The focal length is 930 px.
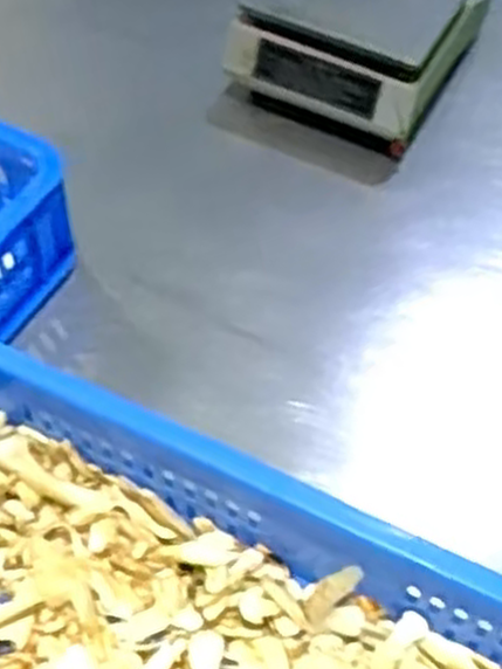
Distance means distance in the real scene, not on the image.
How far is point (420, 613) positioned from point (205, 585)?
0.456 ft

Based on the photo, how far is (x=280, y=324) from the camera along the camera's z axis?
2.512ft

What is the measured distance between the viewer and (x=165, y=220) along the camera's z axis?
804mm

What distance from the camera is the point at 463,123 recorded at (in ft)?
2.99

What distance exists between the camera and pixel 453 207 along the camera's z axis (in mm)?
847

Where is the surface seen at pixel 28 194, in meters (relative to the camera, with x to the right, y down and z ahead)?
(-0.164, -0.102, 0.713)

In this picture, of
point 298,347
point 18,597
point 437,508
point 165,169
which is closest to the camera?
point 18,597

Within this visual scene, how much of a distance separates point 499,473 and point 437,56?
399 millimetres

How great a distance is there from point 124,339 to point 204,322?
2.55 inches

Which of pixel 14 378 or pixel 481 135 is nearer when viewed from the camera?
pixel 14 378

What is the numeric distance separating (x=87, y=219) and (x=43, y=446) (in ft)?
0.80

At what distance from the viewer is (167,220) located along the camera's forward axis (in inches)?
31.65

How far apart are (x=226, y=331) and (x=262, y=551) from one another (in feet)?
0.69

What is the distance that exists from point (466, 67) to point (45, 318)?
1.650 feet

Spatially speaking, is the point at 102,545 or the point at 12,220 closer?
the point at 102,545

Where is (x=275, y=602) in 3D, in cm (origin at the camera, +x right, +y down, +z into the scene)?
(1.6, 17.4, 58.8)

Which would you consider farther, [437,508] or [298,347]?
[298,347]

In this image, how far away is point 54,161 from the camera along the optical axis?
724 mm

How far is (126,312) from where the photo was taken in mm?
756

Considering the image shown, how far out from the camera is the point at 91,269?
0.79 m

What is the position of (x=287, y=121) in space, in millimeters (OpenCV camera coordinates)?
(35, -199, 891)

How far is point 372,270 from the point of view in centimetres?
80.8

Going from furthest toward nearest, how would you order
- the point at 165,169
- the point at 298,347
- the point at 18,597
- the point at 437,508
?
the point at 165,169
the point at 298,347
the point at 437,508
the point at 18,597
